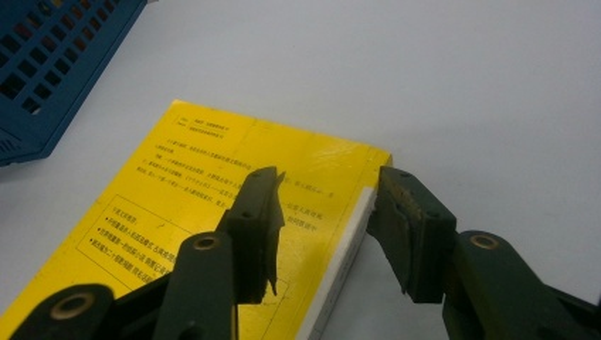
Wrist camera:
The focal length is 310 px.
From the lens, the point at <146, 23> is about 361 millimetres away.
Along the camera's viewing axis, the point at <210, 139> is 174 millimetres out.
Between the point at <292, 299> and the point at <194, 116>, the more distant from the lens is the point at <194, 116>.
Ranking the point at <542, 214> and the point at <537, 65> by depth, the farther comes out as the point at <537, 65>.
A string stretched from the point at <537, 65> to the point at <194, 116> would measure 191 millimetres.
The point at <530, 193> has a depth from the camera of 124 millimetres.
